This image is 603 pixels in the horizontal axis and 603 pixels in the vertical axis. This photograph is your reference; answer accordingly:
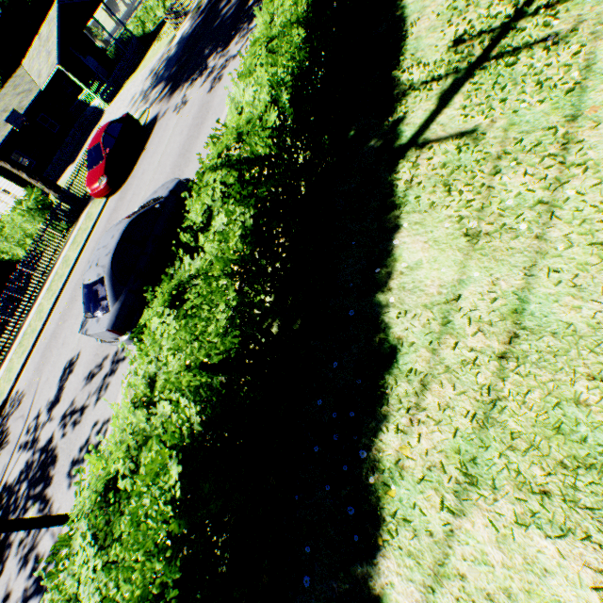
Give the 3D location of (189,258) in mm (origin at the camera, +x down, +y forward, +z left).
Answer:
(-599, 4211, 1559)

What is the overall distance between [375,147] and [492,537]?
19.1 ft

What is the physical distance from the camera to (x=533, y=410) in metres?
2.90

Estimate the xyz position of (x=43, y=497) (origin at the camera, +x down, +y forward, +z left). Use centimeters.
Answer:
(476, 735, 628)

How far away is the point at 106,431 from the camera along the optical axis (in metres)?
6.96

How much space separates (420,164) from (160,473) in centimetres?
541

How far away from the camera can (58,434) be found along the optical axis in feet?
26.9

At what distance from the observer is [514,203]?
3781 millimetres

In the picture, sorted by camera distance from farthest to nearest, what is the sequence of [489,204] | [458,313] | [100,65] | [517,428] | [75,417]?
[100,65] → [75,417] → [489,204] → [458,313] → [517,428]

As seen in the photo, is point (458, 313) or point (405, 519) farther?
point (458, 313)

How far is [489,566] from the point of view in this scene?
2.65 meters

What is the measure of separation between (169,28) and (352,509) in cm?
3966

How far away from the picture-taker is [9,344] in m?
14.5

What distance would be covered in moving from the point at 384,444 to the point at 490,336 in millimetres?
1708

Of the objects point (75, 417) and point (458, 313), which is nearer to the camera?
point (458, 313)

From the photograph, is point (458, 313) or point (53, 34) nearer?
point (458, 313)

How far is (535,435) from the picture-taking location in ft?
9.23

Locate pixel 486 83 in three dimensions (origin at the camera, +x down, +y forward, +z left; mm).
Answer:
(-3465, 4789, -2941)

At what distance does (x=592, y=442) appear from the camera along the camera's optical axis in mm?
2600

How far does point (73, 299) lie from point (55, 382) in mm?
3779

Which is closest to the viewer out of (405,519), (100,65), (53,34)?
(405,519)

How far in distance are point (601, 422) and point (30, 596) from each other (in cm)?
1007

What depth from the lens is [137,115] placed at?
1966 cm
